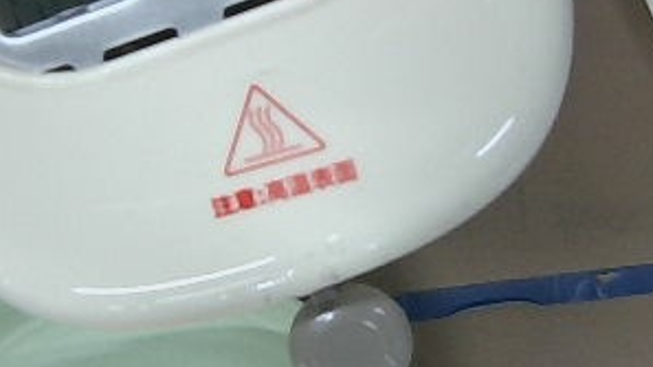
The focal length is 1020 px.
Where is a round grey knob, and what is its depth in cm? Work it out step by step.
Location: (352, 337)
Edge pixels: (293, 363), (408, 325)
Size in the image = sqrt((408 - 293)^2 + (363 - 325)^2) = 121 px
Real size ≈ 2.3 cm
Distance from the camera = focal length * real size / size in the image = 1020 * 2.3 / 121 = 19.4 cm
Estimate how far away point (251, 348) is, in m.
0.33
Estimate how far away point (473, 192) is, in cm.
17.2
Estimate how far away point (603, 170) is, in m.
0.32
